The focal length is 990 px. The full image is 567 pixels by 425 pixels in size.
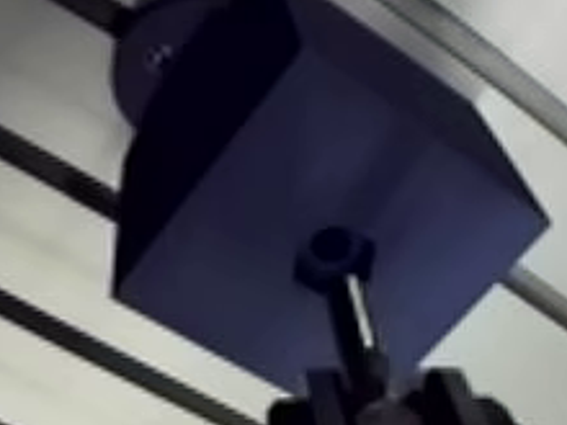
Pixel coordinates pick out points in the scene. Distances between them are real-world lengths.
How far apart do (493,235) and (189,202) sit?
0.231 ft

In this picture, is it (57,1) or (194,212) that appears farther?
(57,1)

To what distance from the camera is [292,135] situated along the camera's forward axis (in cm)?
20.9

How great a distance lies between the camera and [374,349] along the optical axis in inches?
7.39

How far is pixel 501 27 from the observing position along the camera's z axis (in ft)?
0.906

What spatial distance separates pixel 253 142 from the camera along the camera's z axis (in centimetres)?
20.9

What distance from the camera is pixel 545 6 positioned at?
0.274 metres

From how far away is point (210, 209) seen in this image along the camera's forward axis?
0.216 m

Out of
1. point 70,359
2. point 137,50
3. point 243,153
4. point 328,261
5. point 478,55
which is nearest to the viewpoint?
point 243,153

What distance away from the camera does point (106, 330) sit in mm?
314

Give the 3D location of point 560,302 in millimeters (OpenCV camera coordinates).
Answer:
(97, 30, 336)

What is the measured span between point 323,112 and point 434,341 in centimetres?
6.8

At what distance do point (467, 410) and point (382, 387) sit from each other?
25 millimetres

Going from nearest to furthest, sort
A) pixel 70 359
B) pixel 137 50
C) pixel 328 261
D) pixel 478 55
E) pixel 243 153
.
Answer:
pixel 243 153 → pixel 328 261 → pixel 137 50 → pixel 478 55 → pixel 70 359

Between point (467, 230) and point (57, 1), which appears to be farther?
point (57, 1)

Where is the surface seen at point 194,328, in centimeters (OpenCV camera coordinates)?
(-2.1, 2.7, 23.2)

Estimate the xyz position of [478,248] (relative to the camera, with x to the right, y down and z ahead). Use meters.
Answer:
(0.045, 0.008, 0.228)

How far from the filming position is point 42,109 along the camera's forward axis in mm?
275

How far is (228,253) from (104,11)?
0.090 metres

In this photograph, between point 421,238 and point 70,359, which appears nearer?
point 421,238

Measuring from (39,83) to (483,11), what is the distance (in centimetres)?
12.6

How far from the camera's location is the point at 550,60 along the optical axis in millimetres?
282

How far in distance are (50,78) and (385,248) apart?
0.110 m
